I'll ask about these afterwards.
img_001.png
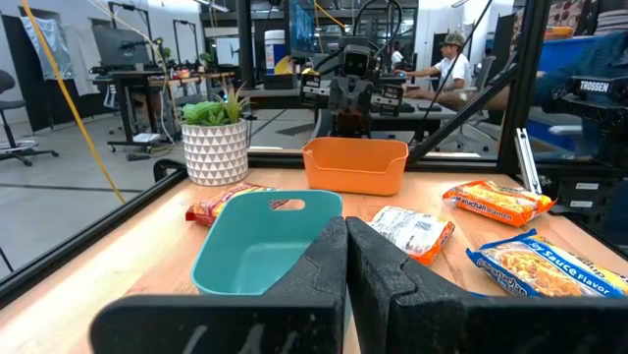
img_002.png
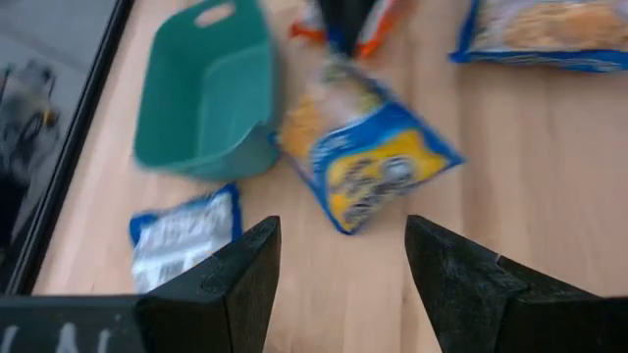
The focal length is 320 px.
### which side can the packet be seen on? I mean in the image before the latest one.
right

